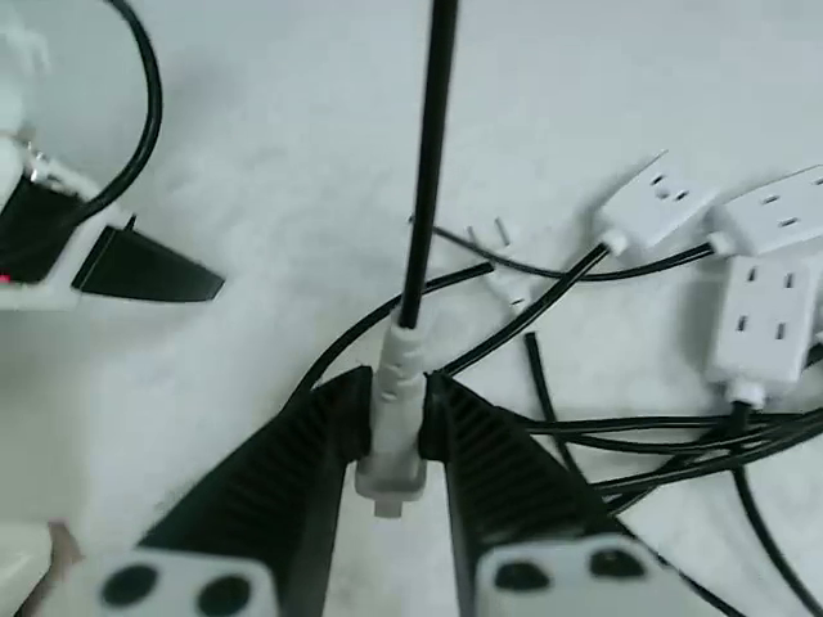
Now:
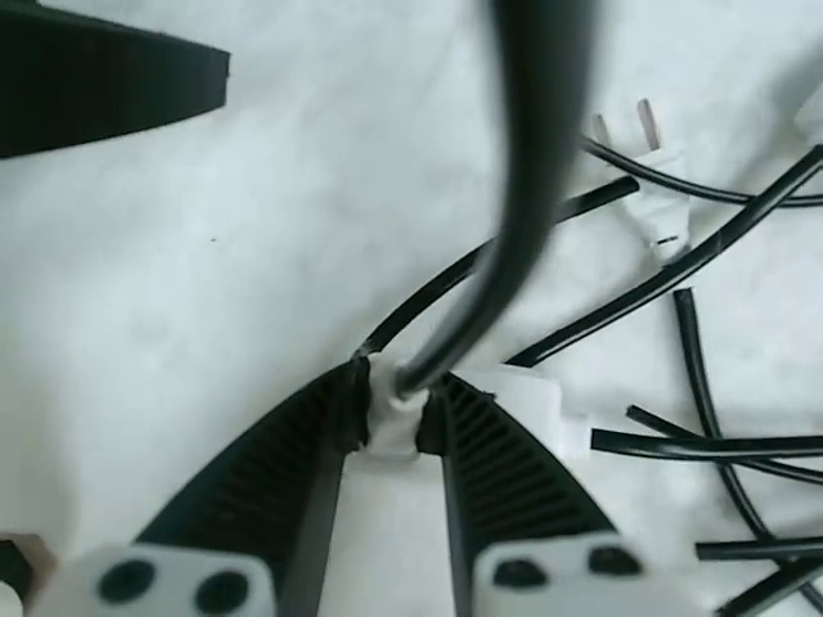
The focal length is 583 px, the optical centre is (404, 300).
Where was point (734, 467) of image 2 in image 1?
[567, 444]
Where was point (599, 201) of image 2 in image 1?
[471, 274]
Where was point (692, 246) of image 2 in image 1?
[532, 304]
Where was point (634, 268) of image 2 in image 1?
[500, 319]
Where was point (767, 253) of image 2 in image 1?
[583, 308]
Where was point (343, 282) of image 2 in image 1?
[303, 336]
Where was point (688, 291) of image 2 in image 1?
[533, 334]
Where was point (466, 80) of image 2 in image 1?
[389, 205]
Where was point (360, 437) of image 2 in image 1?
on the gripper
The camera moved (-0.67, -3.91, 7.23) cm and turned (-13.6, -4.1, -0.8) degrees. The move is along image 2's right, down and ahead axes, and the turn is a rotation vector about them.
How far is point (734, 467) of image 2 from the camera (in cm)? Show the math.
Same point in image 1: (567, 444)
Lens distortion: small
Corrected for the turn = (567, 444) rotated by (13.6, 4.1, 0.8) degrees = (606, 307)
Disparity in y = 307 - 467 = -160 px
Pixels from centre = 307 - 300 = 7 px
Depth = (focal length * move down - pixels from centre * move ahead) / disparity = (583 * (-3.91) - 7 * 7.23) / (-160) = (-2279.53 - 50.61) / (-160) = -2330.14 / (-160) = 14.6 cm
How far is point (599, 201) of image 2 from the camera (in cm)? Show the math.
Same point in image 1: (471, 274)
Lens distortion: small
Corrected for the turn = (471, 274) rotated by (13.6, 4.1, 0.8) degrees = (519, 131)
Disparity in x = 519 - 599 = -80 px
Pixels from centre = 519 - 404 = 115 px
Depth = (focal length * move right - pixels from centre * move ahead) / disparity = (583 * (-0.67) - 115 * 7.23) / (-80) = (-390.61 - 831.45) / (-80) = -1222.06 / (-80) = 15.3 cm
